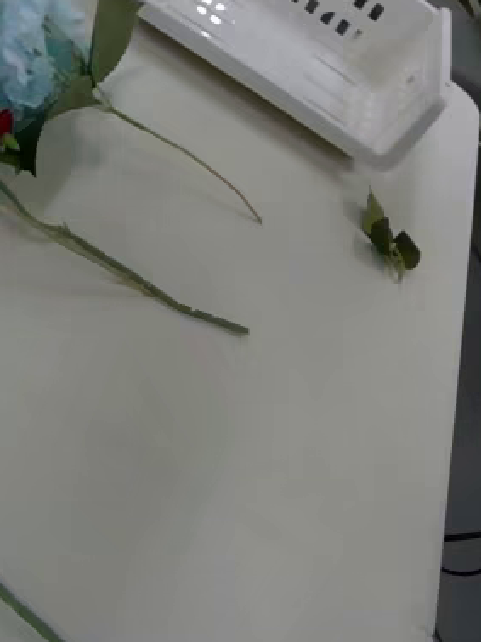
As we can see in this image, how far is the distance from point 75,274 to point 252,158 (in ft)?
0.90

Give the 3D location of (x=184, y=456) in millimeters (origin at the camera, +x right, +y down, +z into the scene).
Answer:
(-39, 94, 459)

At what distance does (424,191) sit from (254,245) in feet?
1.07

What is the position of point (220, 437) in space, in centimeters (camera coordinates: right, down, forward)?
(-1.5, 8.5, 48.2)

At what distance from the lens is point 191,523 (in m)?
0.43

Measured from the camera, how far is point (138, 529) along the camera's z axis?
1.350ft

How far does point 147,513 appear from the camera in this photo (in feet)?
1.38

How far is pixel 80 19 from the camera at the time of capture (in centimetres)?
52.2

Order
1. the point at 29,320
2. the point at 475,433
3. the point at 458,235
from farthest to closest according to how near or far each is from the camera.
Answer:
the point at 475,433 → the point at 458,235 → the point at 29,320

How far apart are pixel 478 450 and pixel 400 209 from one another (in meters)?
1.29

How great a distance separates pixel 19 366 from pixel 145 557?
0.485 ft

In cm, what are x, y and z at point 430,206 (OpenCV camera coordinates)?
(23.1, -14.0, 83.1)

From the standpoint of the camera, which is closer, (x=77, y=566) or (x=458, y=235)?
(x=77, y=566)

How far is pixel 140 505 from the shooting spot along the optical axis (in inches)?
16.59

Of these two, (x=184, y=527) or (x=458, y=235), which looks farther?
(x=458, y=235)

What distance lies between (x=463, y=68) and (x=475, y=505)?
1171mm

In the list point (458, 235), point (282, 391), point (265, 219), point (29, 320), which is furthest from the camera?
point (458, 235)

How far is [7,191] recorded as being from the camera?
50.1cm

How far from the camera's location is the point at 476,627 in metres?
1.57

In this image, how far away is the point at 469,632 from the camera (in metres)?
1.55

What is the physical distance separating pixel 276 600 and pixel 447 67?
2.025ft

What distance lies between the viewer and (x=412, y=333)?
26.32 inches

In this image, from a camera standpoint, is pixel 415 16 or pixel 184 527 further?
pixel 415 16
